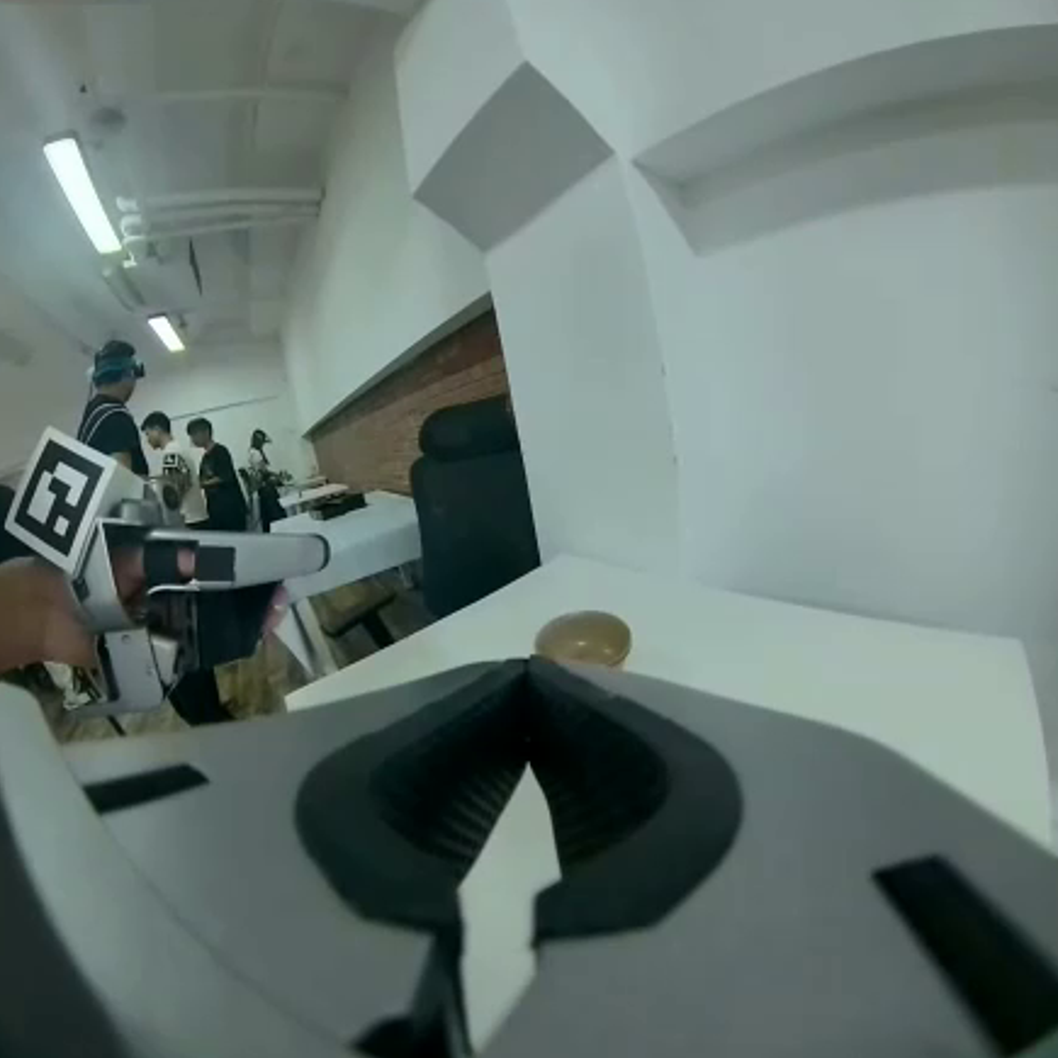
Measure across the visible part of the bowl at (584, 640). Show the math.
True size ≈ 11.9 cm
Edges: (536, 639), (631, 639)
Apparent size = 631 − 536 = 95 px
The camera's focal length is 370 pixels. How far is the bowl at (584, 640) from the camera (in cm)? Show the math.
Depth = focal length × true size / apparent size = 370 × 11.9 / 95 = 46.3 cm
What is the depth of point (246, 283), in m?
2.936
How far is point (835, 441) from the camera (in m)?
0.500
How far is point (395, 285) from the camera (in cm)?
129.5
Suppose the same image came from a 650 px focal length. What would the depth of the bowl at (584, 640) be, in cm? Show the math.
Depth = focal length × true size / apparent size = 650 × 11.9 / 95 = 81.4 cm
